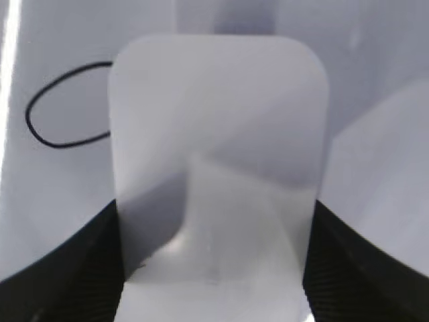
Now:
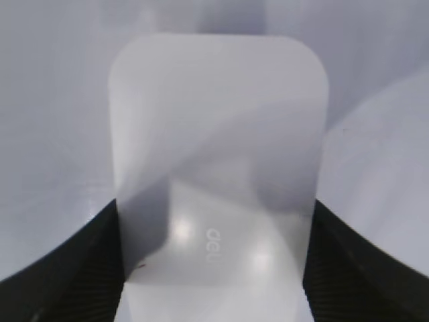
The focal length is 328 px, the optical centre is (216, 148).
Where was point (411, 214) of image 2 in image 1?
out of view
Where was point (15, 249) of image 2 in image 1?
[87, 178]
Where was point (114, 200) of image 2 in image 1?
on the gripper
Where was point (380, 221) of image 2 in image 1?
out of view
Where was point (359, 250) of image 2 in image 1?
on the gripper
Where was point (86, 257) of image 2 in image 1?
on the gripper
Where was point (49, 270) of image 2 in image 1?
on the gripper
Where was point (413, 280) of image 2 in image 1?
on the gripper
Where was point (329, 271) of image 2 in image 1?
on the gripper
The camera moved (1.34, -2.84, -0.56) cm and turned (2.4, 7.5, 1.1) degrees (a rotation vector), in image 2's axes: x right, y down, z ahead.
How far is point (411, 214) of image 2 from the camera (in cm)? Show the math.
In image 1: out of view, so can't triangulate
Depth ≈ 17.9 cm
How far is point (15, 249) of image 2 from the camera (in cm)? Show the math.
In image 1: (87, 178)
Lens distortion: small
With the camera's turn undone = (87, 178) rotated by (-2.4, -7.5, -1.1) degrees = (34, 197)
Parallax in y = 197 − 249 = -52 px
Pixels from centre = 197 − 148 = 49 px
Depth = (focal length × move down − pixels from centre × move ahead) ÷ parallax = (328 × (-2.84) − 49 × (-0.56)) ÷ (-52) = (-931.52 − (-27.44)) ÷ (-52) = -904.08 ÷ (-52) = 17.4 cm
